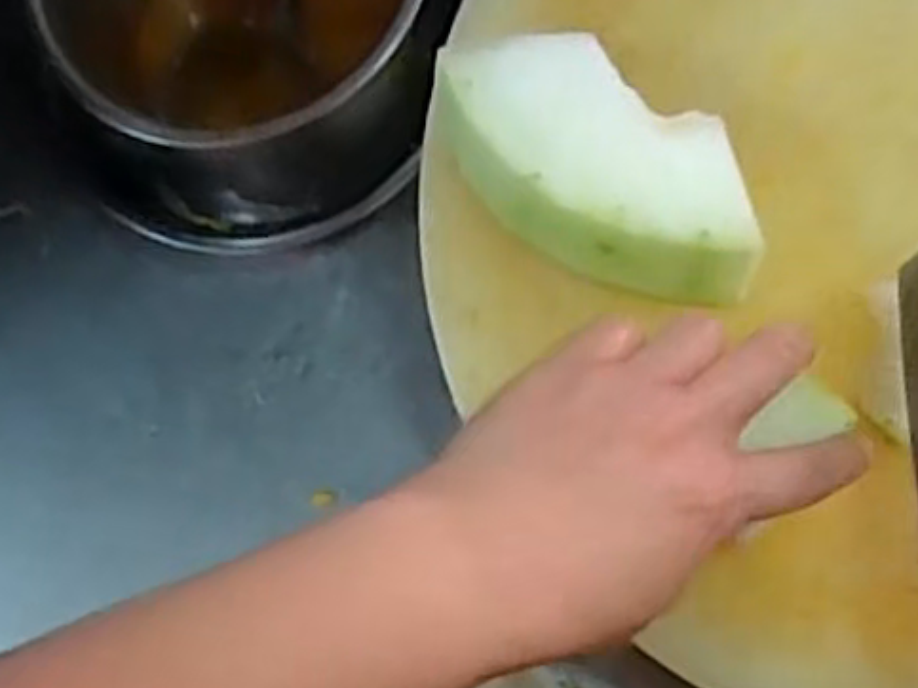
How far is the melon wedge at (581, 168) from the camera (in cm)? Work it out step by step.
Edges: (441, 63), (756, 270)
Real span: about 12.9 cm
Span in the image = sqrt((756 - 441)^2 + (270 - 63)^2) = 377 px
Focal length: about 1240 px
Distance from the camera = focal length * real span / span in the image = 1240 * 12.9 / 377 = 42.4 cm
